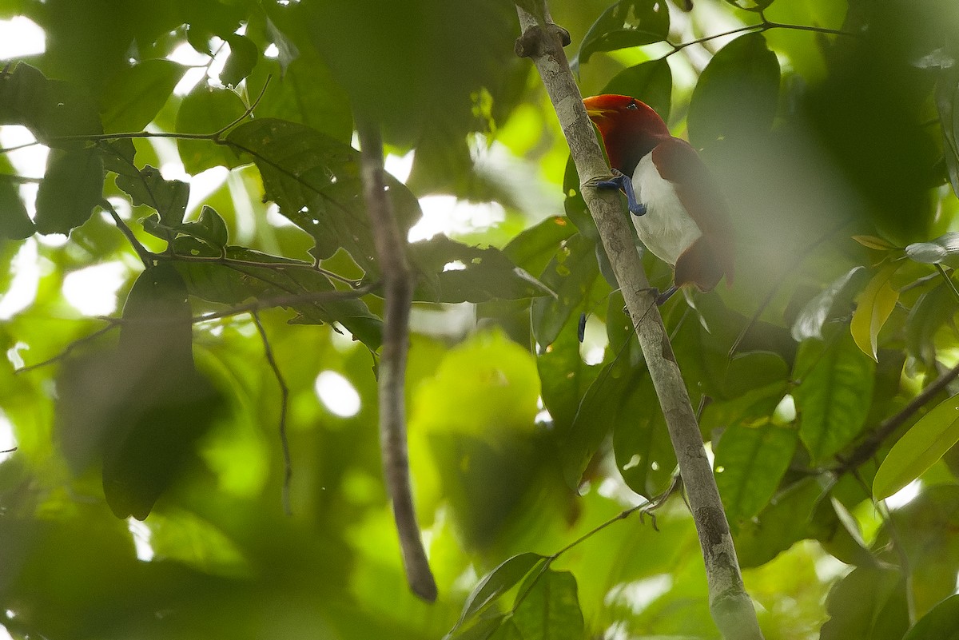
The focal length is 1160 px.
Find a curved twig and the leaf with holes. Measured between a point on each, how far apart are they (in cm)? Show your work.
Curved twig: at (283, 413), depth ≈ 85.7 cm
Leaf with holes: at (318, 187), depth ≈ 90.9 cm
Gap across the image ≈ 17.4 cm
Depth gap = 90.9 - 85.7 = 5.2 cm
Distance = sqrt(gap across the image^2 + depth gap^2) = sqrt(17.4^2 + 5.2^2) = 18.2 cm
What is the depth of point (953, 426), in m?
0.876
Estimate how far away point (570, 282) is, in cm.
110.5
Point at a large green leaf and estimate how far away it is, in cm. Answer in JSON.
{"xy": [138, 399], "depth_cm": 86.3}
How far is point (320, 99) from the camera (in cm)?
97.2
